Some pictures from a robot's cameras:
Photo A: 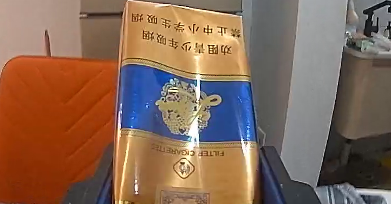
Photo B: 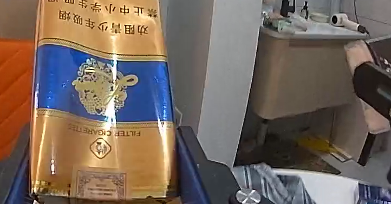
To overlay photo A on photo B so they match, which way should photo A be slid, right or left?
left

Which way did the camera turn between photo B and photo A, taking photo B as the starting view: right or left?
left

